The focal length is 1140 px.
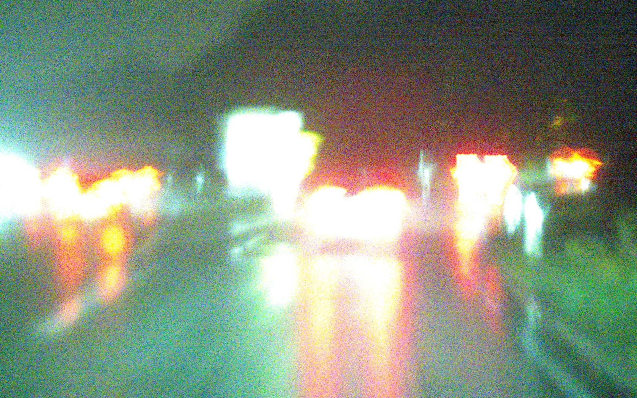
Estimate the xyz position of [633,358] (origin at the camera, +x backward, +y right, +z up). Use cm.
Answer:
(-889, 248, -127)

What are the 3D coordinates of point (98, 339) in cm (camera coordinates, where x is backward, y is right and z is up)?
(-992, -190, -125)

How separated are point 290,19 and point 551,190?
77.0ft

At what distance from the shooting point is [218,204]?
42.0m

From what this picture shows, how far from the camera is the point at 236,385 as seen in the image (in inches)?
315

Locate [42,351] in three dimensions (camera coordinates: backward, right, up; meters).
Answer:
(-9.36, -2.25, -1.28)

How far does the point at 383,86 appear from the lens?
41.9 metres

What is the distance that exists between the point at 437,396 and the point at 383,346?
7.54 feet

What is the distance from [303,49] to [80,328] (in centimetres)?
3188

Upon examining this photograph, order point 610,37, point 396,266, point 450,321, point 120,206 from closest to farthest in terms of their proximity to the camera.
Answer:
point 450,321, point 396,266, point 120,206, point 610,37

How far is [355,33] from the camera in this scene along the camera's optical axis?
41.8 metres

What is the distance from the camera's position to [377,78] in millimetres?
41897

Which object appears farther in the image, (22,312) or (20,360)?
(22,312)

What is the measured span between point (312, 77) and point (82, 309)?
30760 millimetres

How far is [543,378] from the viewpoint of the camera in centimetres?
839

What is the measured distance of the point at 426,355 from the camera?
30.7 ft

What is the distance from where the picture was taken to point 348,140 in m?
42.3

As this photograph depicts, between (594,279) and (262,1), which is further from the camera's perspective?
(262,1)

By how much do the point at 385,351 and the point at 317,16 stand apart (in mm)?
33156

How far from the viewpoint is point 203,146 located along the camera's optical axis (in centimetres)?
4196

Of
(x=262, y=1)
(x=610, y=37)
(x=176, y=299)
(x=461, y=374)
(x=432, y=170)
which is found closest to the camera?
(x=461, y=374)

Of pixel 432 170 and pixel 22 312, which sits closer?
pixel 22 312

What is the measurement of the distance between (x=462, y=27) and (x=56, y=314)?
59279 millimetres
